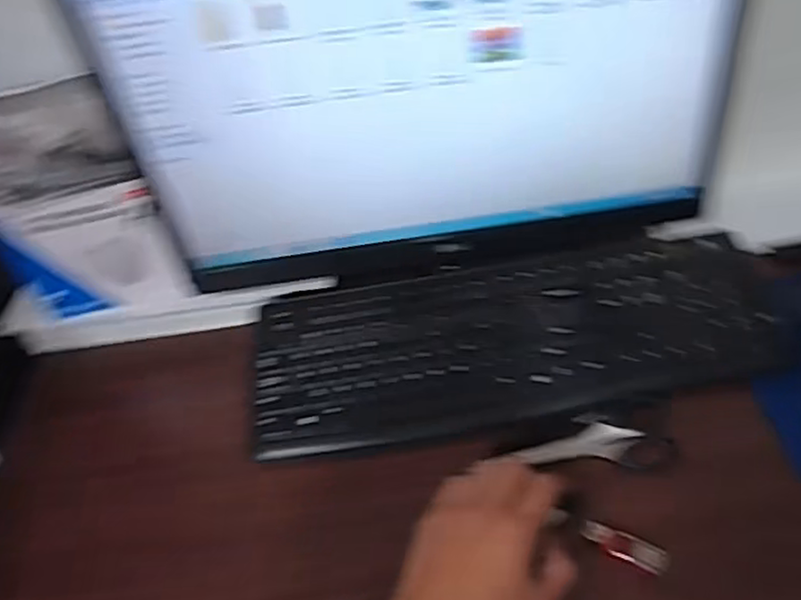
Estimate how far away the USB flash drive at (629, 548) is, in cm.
46.1
